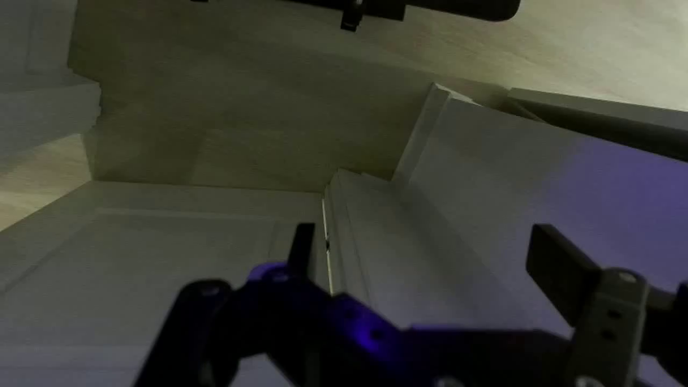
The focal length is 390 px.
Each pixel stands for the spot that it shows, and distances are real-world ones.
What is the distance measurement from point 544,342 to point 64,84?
1.390m

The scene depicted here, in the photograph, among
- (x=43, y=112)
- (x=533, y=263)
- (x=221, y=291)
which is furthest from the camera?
(x=43, y=112)

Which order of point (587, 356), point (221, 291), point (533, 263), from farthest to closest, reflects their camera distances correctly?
1. point (533, 263)
2. point (221, 291)
3. point (587, 356)

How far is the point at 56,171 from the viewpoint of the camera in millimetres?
1373

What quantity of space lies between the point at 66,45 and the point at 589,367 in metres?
1.536

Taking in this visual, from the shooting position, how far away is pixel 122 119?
4.312ft

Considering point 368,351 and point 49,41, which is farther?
point 49,41

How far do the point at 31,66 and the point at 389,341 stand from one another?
1385mm

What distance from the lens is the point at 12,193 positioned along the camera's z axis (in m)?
1.384

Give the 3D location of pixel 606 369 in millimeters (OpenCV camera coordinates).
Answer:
(48, 32, 73)

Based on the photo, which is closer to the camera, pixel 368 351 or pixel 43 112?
pixel 368 351

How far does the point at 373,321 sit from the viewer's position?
0.090 meters

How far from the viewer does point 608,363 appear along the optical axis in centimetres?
7.5

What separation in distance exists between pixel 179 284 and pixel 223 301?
80.0 centimetres

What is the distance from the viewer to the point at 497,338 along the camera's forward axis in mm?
94

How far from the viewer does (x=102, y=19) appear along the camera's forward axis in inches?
47.64

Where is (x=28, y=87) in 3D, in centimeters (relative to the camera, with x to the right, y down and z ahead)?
(-79.2, -26.8, 98.4)

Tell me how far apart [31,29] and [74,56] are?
7.81 inches

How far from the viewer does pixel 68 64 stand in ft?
4.068

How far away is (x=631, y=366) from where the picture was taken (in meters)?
0.074

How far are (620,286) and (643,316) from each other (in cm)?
2.1

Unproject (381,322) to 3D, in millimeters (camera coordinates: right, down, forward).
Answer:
(8, 29, 90)

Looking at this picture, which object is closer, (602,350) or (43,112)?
(602,350)
